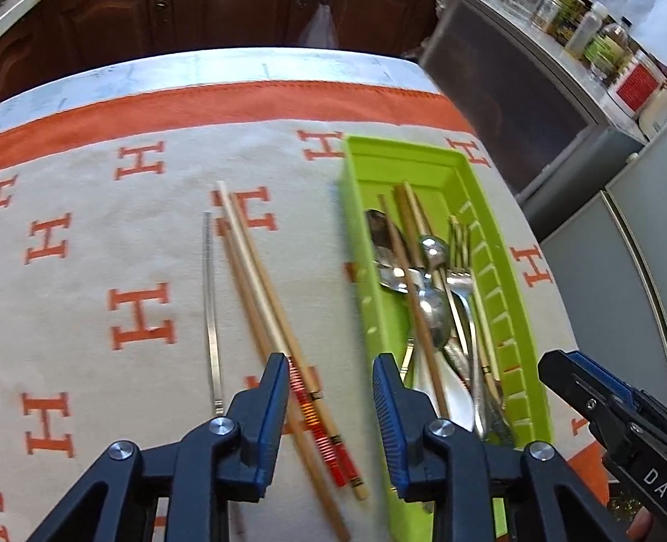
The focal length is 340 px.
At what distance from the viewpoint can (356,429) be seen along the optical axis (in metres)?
0.198

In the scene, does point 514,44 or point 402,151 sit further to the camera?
point 514,44

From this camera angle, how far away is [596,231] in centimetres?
48.4

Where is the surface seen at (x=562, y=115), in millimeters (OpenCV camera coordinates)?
(451, -307, 494)

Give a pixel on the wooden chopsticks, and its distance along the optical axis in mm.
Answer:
(268, 308), 218 mm

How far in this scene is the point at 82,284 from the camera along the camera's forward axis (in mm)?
197

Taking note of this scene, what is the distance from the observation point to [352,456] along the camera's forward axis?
0.189m

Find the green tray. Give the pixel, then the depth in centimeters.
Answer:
(525, 346), 20.8 centimeters

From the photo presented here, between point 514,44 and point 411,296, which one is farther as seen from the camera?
point 514,44

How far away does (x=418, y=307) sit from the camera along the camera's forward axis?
21.7cm

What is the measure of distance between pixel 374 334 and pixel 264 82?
1.008ft

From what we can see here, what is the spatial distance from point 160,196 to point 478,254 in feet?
0.874

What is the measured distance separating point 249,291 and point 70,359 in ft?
0.462

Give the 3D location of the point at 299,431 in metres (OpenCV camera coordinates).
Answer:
(-0.021, 0.098, 0.188)

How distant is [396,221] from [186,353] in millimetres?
193

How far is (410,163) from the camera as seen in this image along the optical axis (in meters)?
0.281

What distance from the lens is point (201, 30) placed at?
665 mm

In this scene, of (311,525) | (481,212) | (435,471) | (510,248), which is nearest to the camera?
(435,471)

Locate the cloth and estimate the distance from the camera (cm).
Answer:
(71, 291), 19.2 cm

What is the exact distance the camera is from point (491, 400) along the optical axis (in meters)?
0.204
